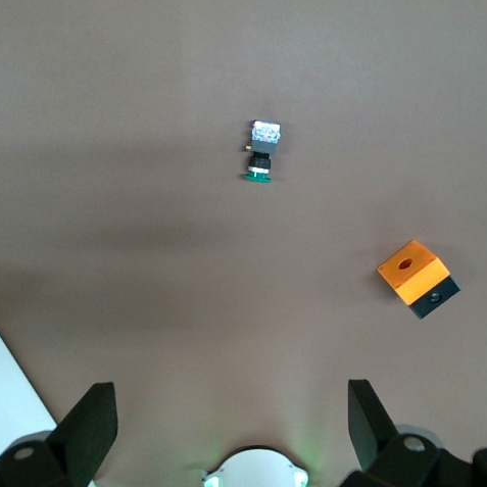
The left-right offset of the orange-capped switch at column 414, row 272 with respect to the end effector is 9in right.
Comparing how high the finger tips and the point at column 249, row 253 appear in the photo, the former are lower.
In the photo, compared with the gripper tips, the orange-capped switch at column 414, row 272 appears higher.
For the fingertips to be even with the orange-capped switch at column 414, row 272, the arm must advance 15in.
